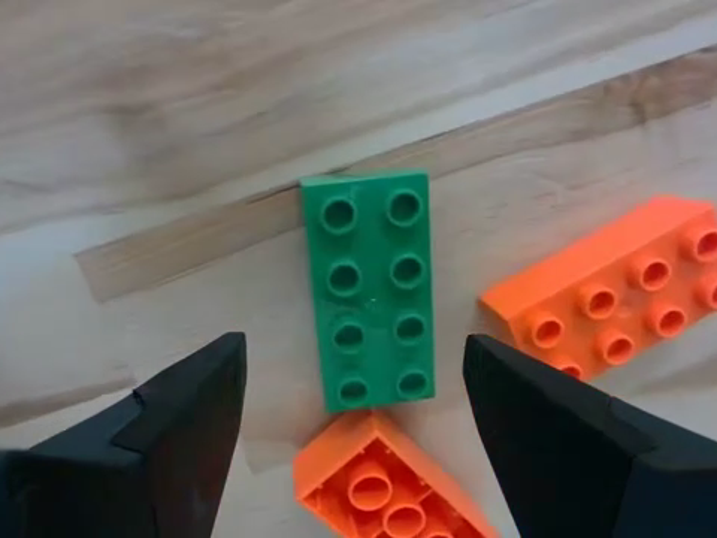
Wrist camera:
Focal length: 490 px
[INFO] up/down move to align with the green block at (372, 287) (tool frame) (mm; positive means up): 7
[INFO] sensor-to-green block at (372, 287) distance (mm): 130
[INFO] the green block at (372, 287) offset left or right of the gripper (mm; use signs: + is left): -4
